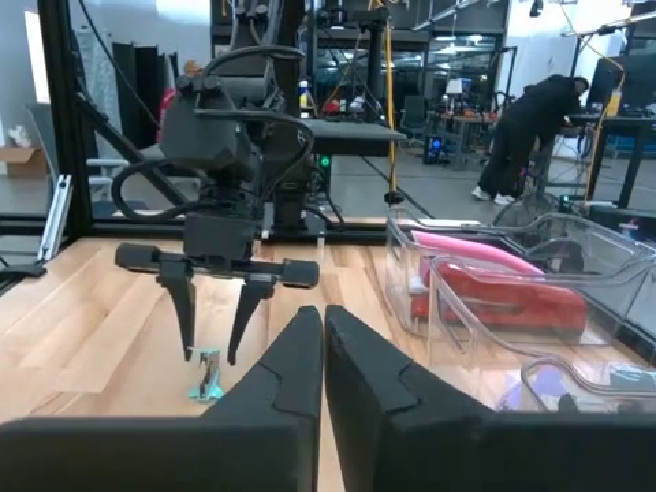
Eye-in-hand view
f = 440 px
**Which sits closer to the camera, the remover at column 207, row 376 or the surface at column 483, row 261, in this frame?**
The remover at column 207, row 376

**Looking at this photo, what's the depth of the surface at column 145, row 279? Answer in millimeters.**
582 mm

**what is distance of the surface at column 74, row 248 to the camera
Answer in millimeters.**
678 mm

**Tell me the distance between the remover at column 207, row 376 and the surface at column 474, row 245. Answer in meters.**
0.380 m

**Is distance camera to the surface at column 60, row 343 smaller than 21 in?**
Yes

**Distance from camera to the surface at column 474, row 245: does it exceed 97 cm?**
No

